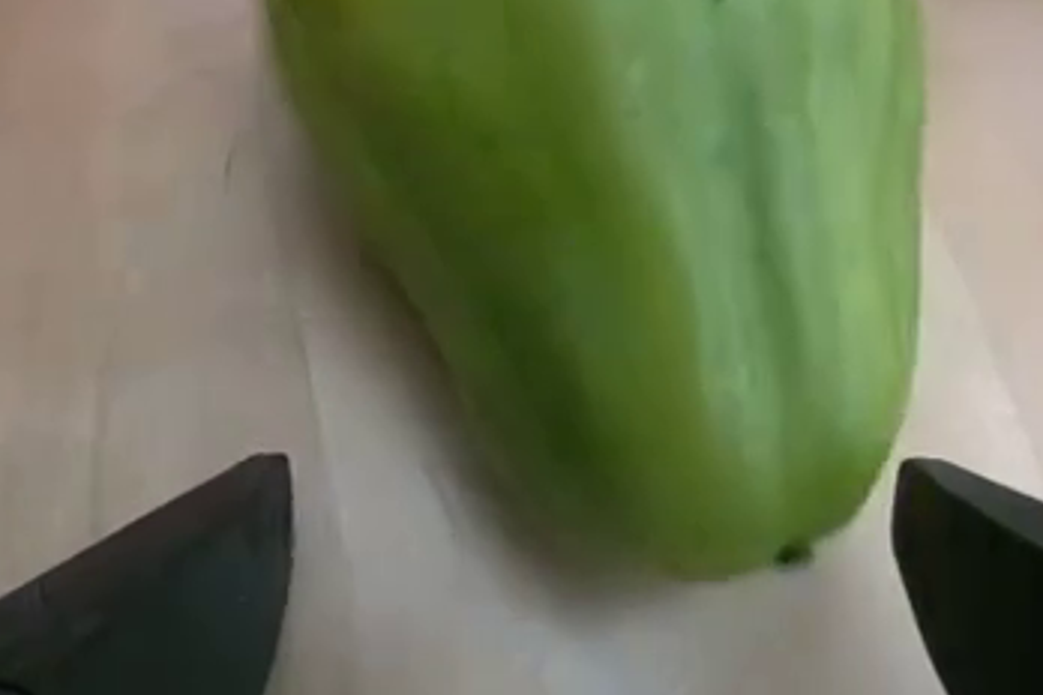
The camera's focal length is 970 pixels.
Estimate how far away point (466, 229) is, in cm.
9.4
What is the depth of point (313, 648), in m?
0.105
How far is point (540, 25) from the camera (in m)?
0.085
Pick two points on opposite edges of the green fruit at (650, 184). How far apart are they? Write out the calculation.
Real size ≈ 6.0 cm
Edges: (340, 184), (918, 184)
Apparent size = 918 − 340 = 578 px
